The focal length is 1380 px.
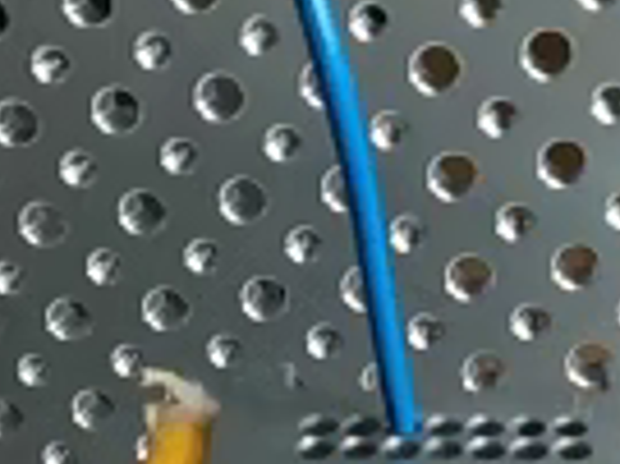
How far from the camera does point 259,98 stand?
252 mm

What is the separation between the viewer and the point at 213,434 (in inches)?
4.75

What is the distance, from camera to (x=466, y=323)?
259 millimetres

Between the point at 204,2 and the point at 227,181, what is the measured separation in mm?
33

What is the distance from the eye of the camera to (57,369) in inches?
11.06

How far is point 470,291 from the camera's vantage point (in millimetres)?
259

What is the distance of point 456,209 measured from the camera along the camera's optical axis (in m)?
0.251

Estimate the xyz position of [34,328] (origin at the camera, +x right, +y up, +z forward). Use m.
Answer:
(-0.054, -0.019, 0.279)

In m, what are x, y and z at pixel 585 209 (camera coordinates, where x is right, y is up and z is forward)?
(0.050, 0.004, 0.246)

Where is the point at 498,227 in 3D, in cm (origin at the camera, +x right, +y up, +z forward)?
(3.5, 0.1, 25.2)

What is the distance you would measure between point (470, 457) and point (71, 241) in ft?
0.546

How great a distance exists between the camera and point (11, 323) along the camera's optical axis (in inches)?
10.98

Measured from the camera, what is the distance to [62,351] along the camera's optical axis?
0.915 ft

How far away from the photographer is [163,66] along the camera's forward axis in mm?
253
